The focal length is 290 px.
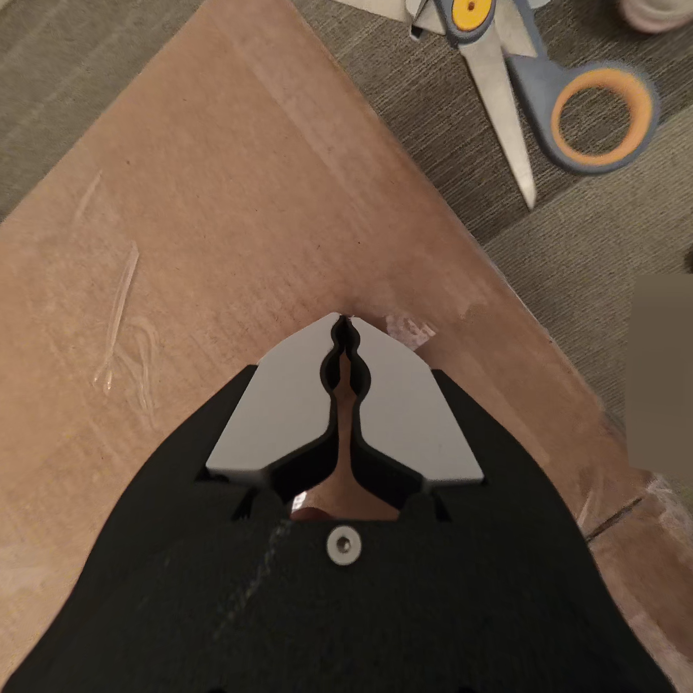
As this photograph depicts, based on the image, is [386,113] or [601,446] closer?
[601,446]

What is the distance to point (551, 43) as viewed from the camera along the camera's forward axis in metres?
0.462

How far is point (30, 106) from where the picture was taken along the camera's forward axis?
0.574 m

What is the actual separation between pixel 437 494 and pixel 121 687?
54 mm

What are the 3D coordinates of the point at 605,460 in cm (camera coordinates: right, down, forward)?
(12.6, 5.6, 14.2)

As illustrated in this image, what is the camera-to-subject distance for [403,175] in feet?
0.464

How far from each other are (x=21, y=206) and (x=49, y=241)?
1.21 inches

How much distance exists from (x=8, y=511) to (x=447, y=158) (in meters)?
0.643

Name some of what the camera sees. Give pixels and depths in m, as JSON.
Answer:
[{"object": "large brown cardboard box", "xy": [225, 225], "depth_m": 0.148}, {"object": "scissors", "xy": [498, 94], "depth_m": 0.145}, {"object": "carpet", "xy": [562, 262], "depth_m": 0.487}, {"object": "white roll", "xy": [660, 15], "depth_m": 0.440}]

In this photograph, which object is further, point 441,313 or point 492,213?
point 492,213

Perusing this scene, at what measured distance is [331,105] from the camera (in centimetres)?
14.2

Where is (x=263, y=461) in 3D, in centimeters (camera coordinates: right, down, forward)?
(-1.9, 2.6, 6.5)

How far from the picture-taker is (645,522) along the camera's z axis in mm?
142

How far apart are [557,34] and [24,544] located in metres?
0.852

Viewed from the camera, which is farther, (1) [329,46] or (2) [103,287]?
(1) [329,46]

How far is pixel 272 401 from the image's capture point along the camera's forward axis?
0.081 meters

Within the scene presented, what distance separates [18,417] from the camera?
16.6 centimetres

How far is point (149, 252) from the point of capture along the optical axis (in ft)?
0.500
